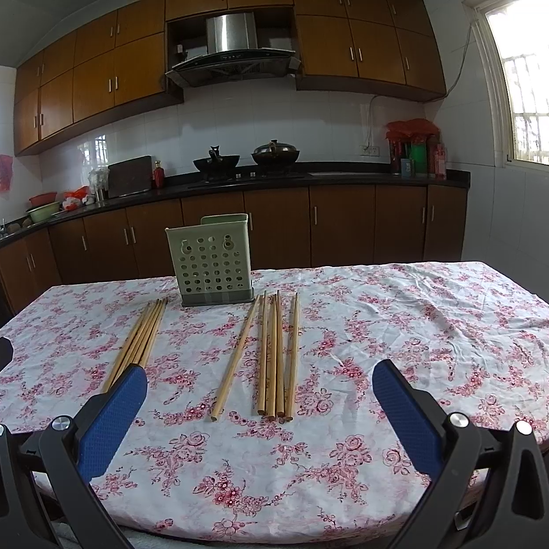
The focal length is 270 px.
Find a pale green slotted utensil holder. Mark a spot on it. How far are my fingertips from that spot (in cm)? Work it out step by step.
Where the fingertips would meet: pixel (262, 361), depth ≈ 12.9 cm
Pale green slotted utensil holder: pixel (210, 251), depth ≈ 42.7 cm
Ahead = object depth - fingertip depth = 42.7 - 12.9 = 29.8 cm
Right of the fingertips ≈ -8.0 cm
Down from the fingertips ≈ -9.2 cm
Distance = √(ahead² + right² + down²) = √(29.8² + (-8.0)² + (-9.2)²) = 32.2 cm
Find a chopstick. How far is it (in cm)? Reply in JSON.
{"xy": [222, 392], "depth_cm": 27.5}
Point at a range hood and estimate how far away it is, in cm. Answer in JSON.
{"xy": [235, 56], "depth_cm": 122.3}
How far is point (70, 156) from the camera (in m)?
1.87
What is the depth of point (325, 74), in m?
1.32
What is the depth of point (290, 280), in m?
0.54
